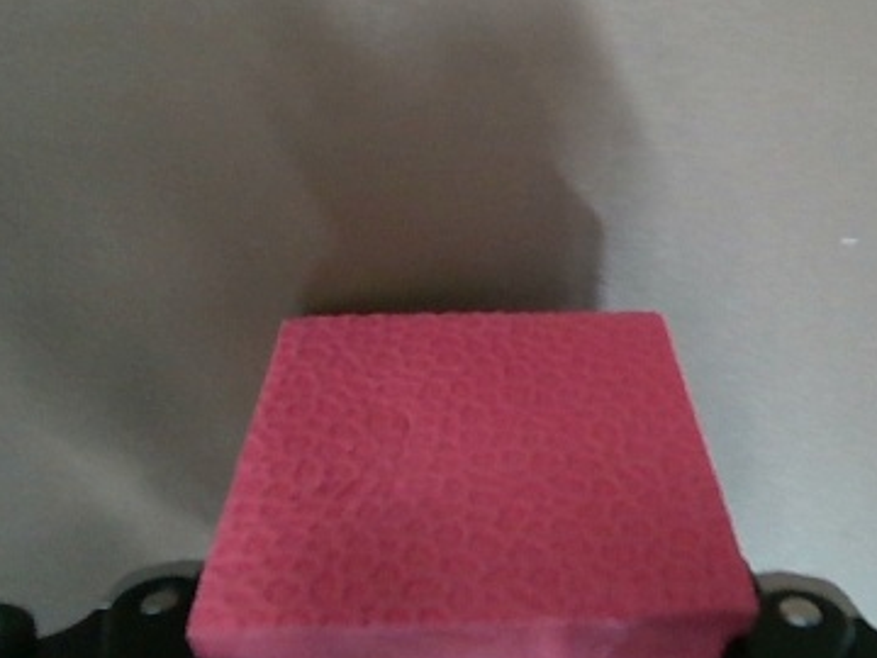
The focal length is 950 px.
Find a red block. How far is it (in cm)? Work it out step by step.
Position in the image: (473, 559)
Edge pixels: (215, 539), (734, 539)
Span in pixels = 734 - 215 = 519 px
Actual span ≈ 6.1 cm
Distance = focal length · actual span / span in pixels = 950 · 6.1 / 519 = 11.2 cm
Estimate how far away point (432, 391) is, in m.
0.136
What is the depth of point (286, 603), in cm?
10.1
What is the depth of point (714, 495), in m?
0.120
